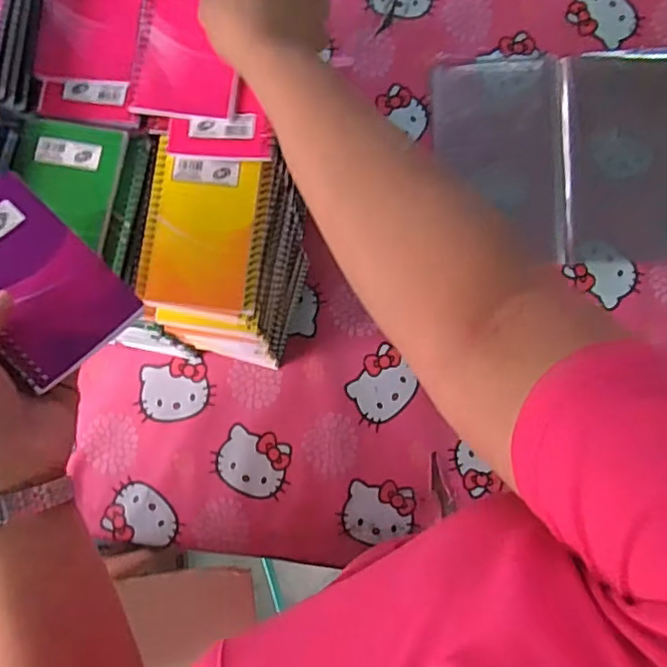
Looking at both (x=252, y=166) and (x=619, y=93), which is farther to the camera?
(x=619, y=93)

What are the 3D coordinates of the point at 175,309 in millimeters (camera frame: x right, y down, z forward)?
(-121, -16, 452)

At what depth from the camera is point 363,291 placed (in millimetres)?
334

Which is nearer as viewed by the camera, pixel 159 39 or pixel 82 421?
pixel 159 39

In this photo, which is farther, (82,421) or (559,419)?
(82,421)

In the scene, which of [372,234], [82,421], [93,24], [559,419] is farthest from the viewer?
[82,421]

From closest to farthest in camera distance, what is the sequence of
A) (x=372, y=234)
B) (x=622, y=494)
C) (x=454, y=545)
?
1. (x=622, y=494)
2. (x=454, y=545)
3. (x=372, y=234)

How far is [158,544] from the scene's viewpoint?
0.630 m

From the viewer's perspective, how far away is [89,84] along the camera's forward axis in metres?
0.497

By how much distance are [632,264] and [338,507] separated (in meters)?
0.443

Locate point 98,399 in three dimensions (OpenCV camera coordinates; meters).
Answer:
(-0.267, 0.078, 0.661)

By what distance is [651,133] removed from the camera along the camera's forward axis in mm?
685

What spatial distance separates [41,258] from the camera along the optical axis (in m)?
0.381

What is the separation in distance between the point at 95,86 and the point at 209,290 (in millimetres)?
199

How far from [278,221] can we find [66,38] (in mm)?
226

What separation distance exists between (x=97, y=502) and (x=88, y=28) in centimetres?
46.1

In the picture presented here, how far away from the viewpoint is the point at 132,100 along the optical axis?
462 millimetres

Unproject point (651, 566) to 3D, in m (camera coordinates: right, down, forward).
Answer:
(0.099, 0.073, 0.168)

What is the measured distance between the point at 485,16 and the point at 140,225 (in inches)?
20.58

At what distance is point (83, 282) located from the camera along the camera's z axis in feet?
1.207

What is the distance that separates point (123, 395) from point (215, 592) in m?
0.262

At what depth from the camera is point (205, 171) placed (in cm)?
46.1

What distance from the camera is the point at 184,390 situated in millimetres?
664
